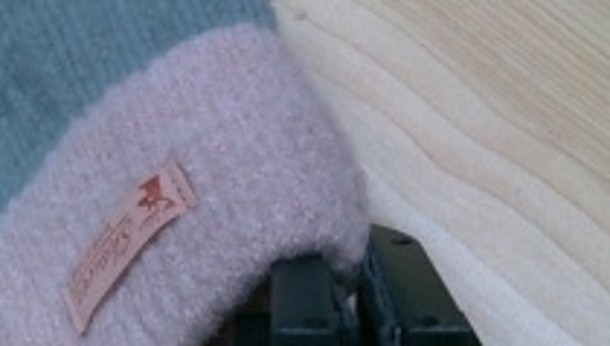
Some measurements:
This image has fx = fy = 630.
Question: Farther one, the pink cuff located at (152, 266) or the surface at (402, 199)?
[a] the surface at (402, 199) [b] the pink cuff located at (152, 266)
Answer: [a] the surface at (402, 199)

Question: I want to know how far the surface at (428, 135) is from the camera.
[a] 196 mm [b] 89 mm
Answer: [a] 196 mm

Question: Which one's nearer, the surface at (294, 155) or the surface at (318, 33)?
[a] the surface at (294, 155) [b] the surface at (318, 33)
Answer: [a] the surface at (294, 155)

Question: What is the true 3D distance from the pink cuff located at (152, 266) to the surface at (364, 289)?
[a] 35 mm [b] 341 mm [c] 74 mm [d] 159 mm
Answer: [a] 35 mm

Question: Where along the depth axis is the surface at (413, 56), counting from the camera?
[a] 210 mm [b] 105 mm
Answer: [a] 210 mm

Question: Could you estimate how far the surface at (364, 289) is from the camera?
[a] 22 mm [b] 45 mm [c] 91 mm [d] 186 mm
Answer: [c] 91 mm

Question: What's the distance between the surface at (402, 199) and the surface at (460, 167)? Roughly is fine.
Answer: 21 mm.

